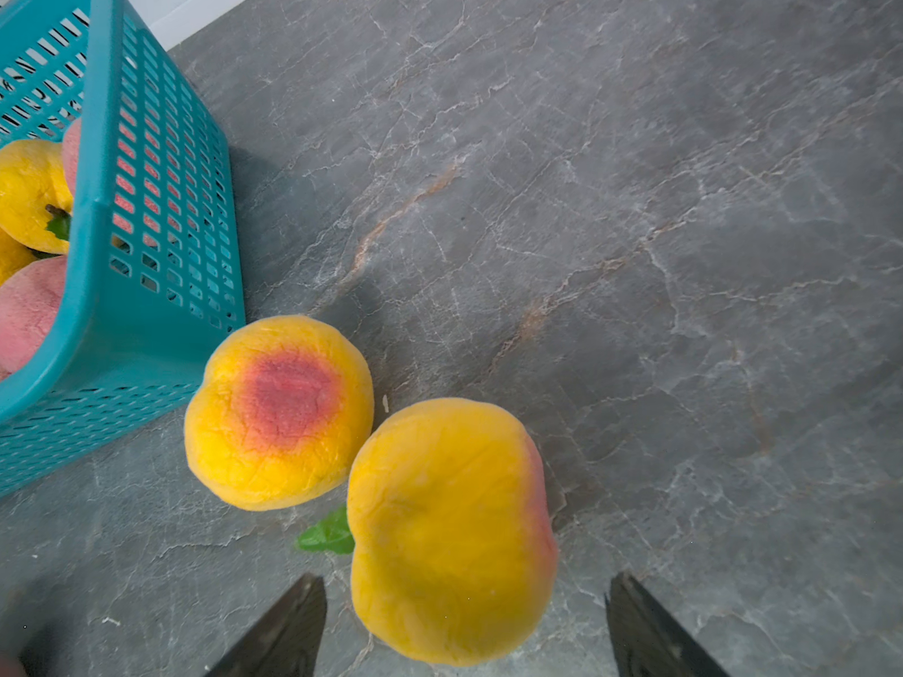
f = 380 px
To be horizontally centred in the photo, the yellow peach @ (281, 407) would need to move right.
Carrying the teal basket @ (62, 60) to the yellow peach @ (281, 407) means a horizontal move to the right in the frame.
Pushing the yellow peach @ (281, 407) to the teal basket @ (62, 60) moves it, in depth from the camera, farther
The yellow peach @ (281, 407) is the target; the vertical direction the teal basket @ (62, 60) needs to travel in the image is down.
